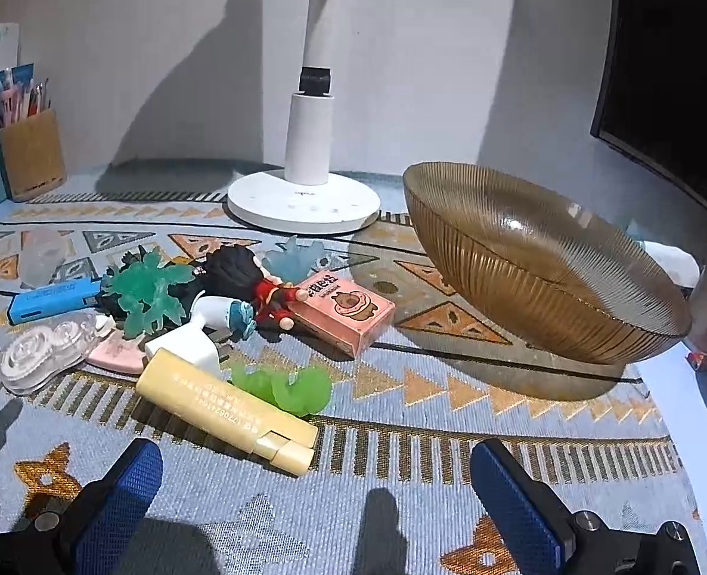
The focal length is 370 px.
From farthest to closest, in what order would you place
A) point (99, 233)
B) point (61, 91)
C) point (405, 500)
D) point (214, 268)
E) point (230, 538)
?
point (61, 91) > point (99, 233) > point (214, 268) > point (405, 500) > point (230, 538)

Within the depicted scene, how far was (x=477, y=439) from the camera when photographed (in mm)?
170

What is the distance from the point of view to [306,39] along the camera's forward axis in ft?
1.023

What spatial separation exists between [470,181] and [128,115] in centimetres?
45.0

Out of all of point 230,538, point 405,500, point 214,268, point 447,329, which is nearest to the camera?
point 230,538

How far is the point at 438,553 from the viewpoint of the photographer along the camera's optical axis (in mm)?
117

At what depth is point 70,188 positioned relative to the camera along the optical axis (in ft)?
1.256

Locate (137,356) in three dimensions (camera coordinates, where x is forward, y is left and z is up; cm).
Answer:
(16.3, 11.1, -3.4)

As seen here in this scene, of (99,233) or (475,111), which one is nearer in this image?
(99,233)

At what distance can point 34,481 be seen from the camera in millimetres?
100

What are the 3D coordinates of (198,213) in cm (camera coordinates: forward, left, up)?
(33.6, 15.1, 7.6)

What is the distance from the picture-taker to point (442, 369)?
210mm

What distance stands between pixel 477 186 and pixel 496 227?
48mm

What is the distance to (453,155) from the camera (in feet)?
1.446

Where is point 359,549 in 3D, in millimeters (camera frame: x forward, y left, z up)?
(116, -5, -100)

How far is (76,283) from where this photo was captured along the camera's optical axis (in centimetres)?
20.2

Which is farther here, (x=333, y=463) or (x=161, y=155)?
(x=161, y=155)

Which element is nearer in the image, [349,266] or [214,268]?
[214,268]

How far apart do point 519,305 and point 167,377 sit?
0.176m

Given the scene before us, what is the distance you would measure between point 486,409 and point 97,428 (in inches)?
8.07

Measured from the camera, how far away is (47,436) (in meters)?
0.121

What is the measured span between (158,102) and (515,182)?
454 mm

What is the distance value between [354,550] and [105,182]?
0.510m
